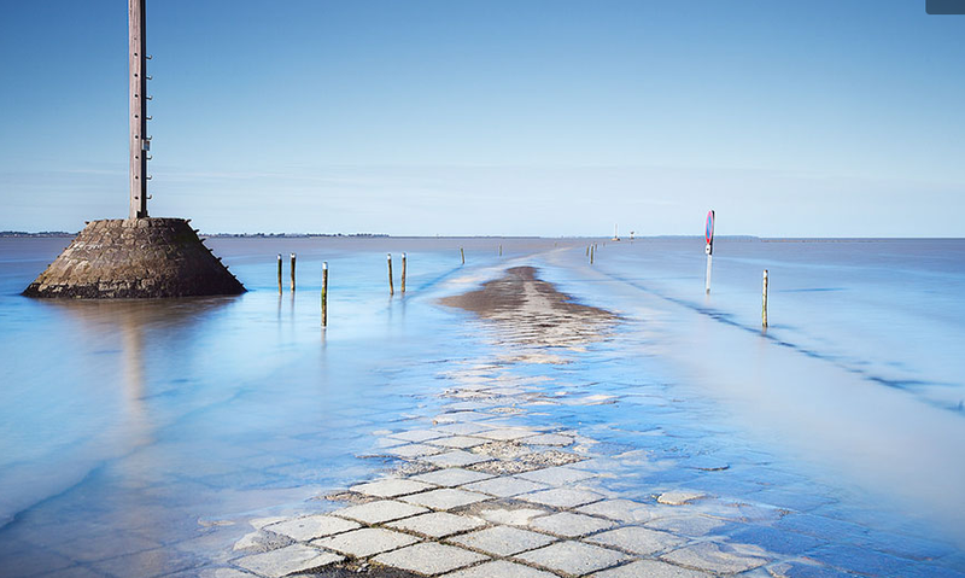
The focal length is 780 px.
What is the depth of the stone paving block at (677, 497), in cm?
594.3
